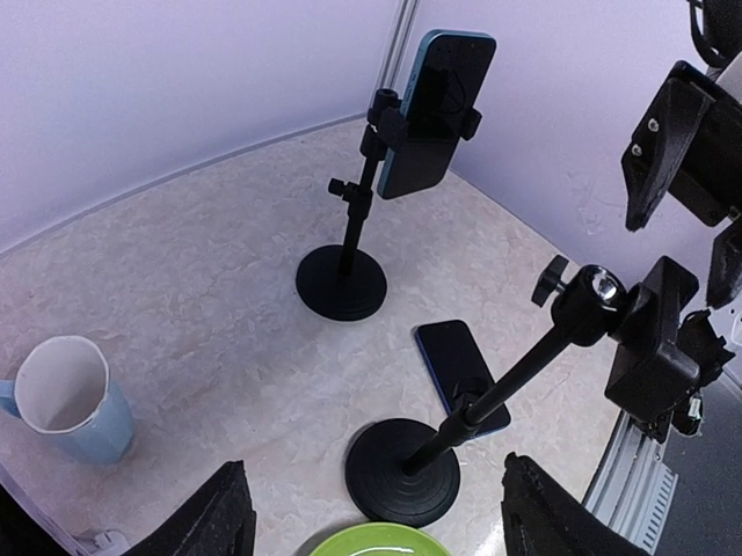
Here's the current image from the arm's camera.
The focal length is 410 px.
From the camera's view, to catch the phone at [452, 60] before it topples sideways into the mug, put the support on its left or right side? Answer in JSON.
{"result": "left"}

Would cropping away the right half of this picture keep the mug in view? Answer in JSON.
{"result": "yes"}

